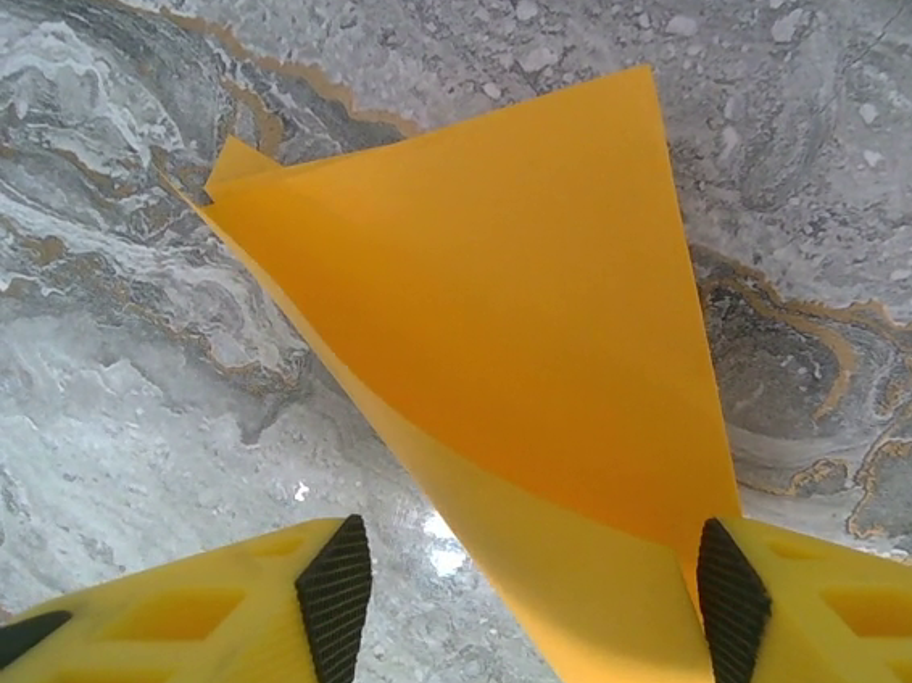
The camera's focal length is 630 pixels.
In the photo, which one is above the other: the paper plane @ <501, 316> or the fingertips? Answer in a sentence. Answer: In the photo, the paper plane @ <501, 316> is above the fingertips.
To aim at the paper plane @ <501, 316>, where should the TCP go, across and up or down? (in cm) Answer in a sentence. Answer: Shift it 0.5 centimeters left and 2.4 centimeters up.
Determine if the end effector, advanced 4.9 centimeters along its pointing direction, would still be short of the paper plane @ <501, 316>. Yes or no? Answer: no
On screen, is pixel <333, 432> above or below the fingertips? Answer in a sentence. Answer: Pixel <333, 432> appears above the fingertips in the image.
